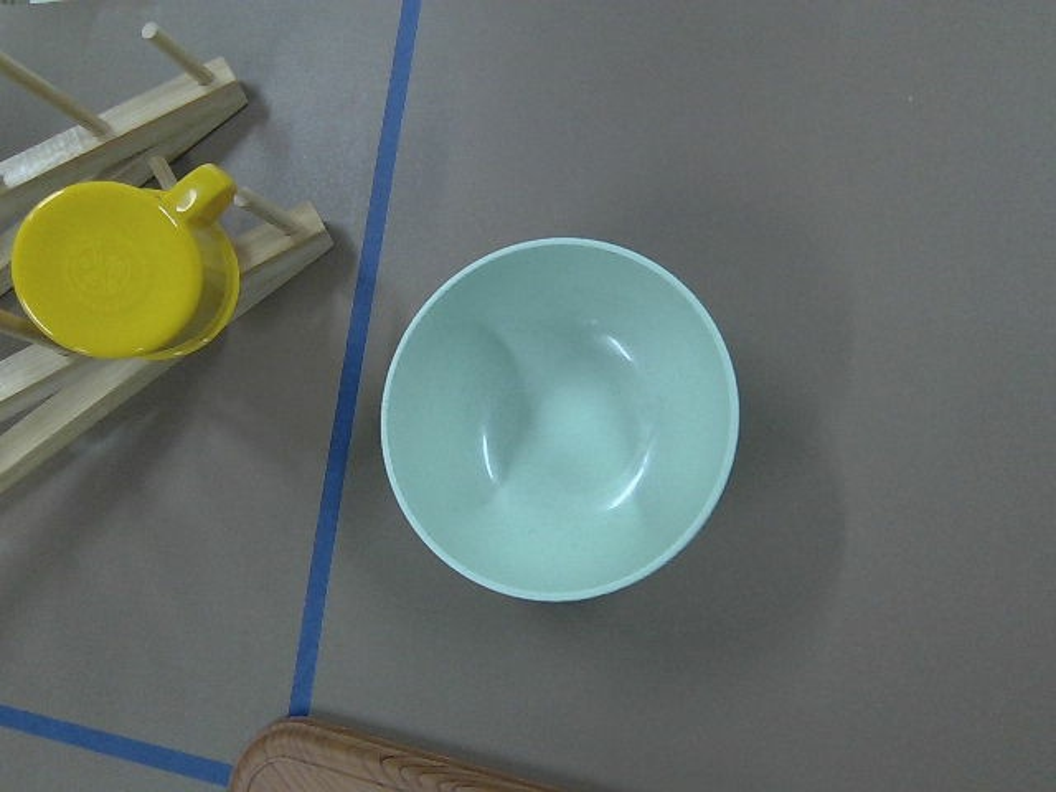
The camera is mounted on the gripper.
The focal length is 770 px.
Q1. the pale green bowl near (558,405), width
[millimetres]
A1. About 134 mm

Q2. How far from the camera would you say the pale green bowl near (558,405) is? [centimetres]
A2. About 33.6 cm

